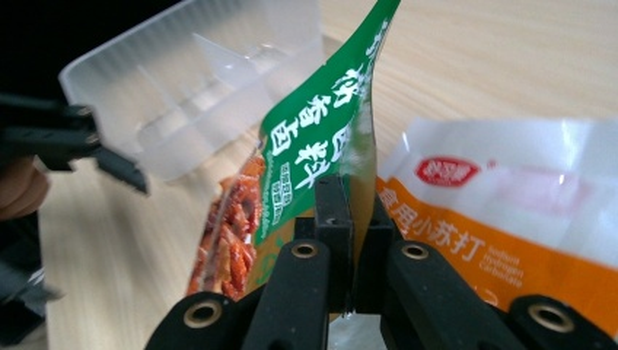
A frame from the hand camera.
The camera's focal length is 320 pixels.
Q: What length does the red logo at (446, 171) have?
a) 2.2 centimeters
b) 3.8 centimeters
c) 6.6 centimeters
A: b
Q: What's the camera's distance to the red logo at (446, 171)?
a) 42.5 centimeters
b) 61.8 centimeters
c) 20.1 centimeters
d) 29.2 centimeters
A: c
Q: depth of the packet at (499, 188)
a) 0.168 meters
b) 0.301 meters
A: a
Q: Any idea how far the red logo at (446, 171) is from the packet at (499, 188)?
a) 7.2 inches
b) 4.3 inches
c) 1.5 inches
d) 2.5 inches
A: c
